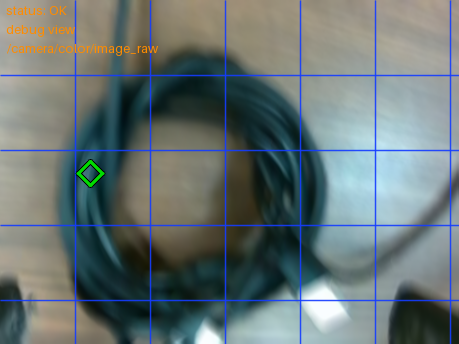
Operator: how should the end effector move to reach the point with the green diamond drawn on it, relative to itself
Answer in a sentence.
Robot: To get to the point with the green diamond drawn on it: 39 mm to the left, 10 mm up and 46 mm forward.
